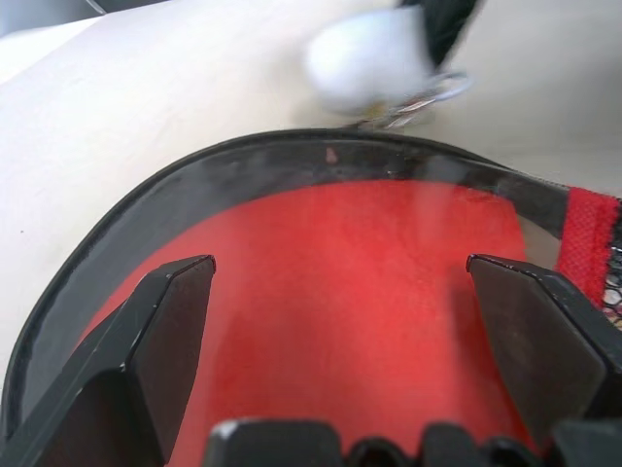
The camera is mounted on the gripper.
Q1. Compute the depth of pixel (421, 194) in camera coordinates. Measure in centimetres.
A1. 13.2

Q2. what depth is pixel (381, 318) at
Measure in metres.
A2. 0.107

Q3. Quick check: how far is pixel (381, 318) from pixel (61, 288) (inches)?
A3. 4.4

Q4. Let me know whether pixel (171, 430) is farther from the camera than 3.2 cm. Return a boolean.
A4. true

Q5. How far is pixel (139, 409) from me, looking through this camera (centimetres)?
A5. 6.1

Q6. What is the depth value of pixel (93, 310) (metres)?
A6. 0.130

